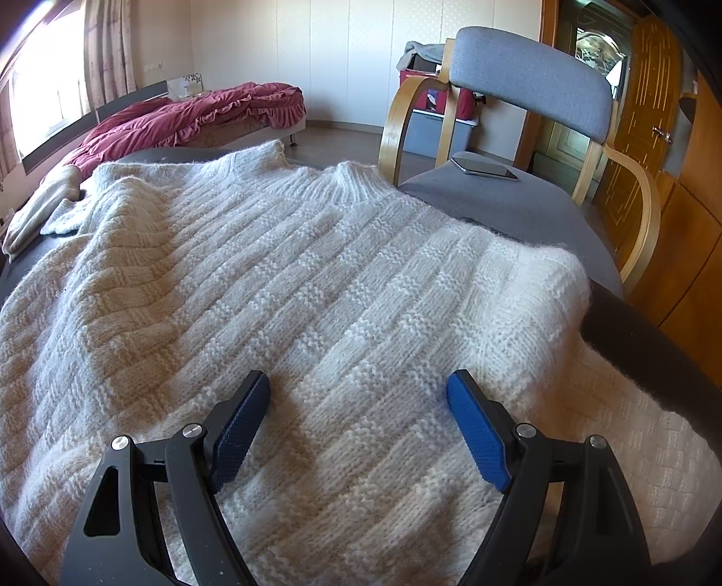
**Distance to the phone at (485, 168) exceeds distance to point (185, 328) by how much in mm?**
409 millimeters

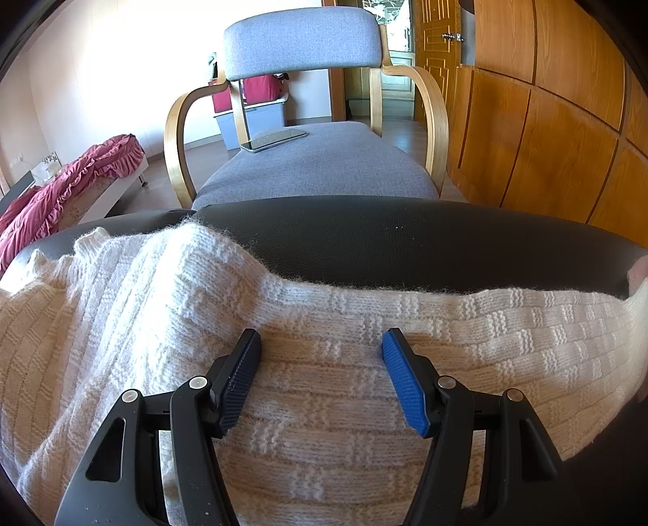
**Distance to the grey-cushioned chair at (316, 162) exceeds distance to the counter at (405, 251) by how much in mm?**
287 millimeters

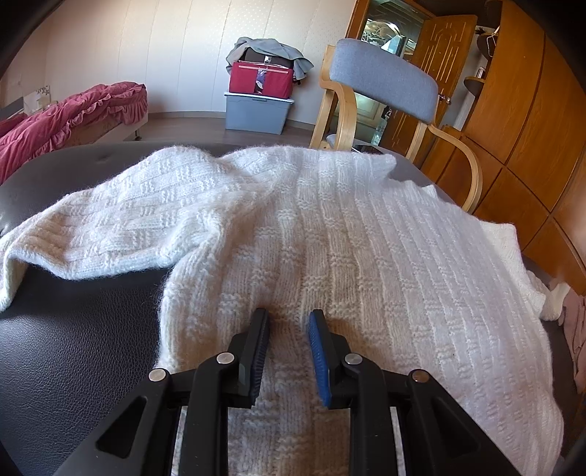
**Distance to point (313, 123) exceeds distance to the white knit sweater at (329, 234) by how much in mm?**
1929 millimeters

